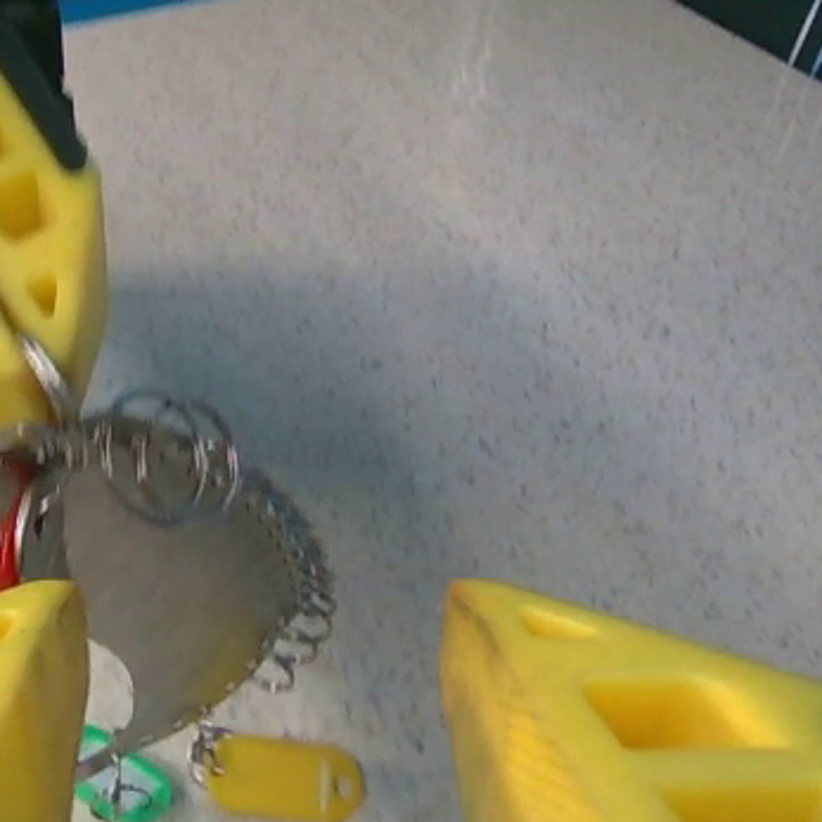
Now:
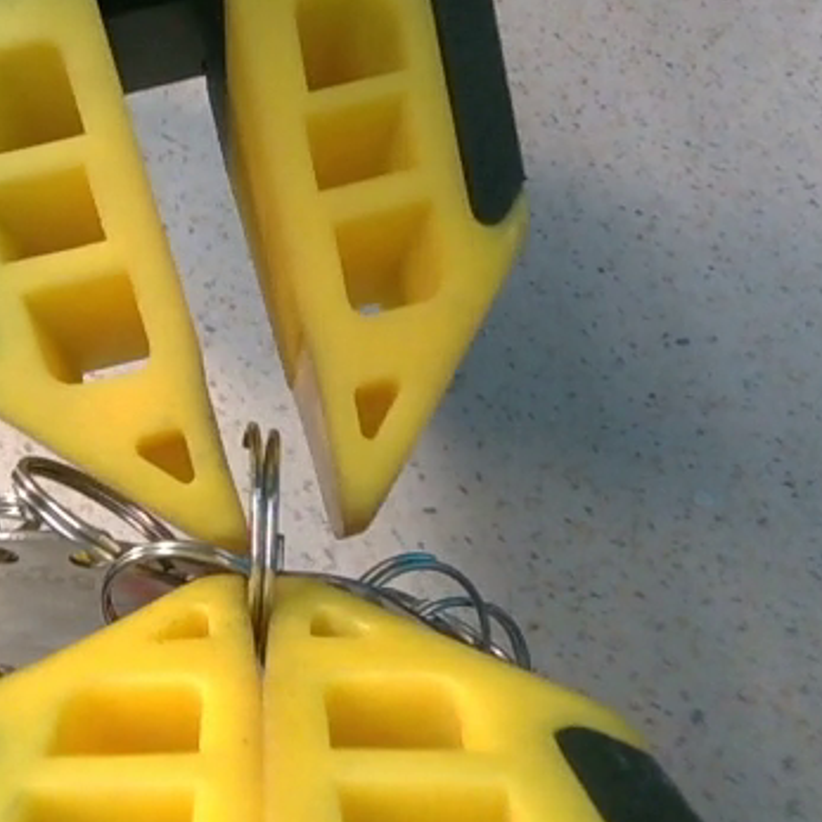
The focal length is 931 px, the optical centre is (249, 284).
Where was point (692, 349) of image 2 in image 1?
[385, 367]
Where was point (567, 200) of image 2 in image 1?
[260, 282]
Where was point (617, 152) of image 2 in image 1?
[291, 238]
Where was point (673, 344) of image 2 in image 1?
[370, 368]
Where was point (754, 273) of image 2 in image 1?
[418, 299]
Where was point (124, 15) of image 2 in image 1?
out of view
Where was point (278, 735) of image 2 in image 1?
on the gripper
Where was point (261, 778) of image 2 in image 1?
on the gripper
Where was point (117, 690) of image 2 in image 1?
on the gripper
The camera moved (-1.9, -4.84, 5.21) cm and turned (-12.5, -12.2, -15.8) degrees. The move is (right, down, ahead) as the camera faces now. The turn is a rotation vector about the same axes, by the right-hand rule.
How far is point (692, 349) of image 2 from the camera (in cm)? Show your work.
In image 1: (385, 367)
Lens distortion: small
Without the rotation = (385, 367) rotated by (12.5, 12.2, 15.8) degrees = (594, 228)
Shift in y = 228 − 349 = -121 px
Pixels from centre = 228 − 284 = -56 px
Depth = (focal length × move down − pixels from centre × move ahead) ÷ shift = (931 × (-4.84) − (-56) × 5.21) ÷ (-121) = (-4506.04 − (-291.76)) ÷ (-121) = -4214.28 ÷ (-121) = 34.8 cm
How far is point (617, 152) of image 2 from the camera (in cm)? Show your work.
In image 1: (291, 238)
Lens distortion: small
Without the rotation = (291, 238) rotated by (12.5, 12.2, 15.8) degrees = (539, 68)
Shift in y = 68 − 152 = -84 px
Pixels from centre = 68 − 284 = -216 px
Depth = (focal length × move down − pixels from centre × move ahead) ÷ shift = (931 × (-4.84) − (-216) × 5.21) ÷ (-84) = (-4506.04 − (-1125.36)) ÷ (-84) = -3380.68 ÷ (-84) = 40.2 cm
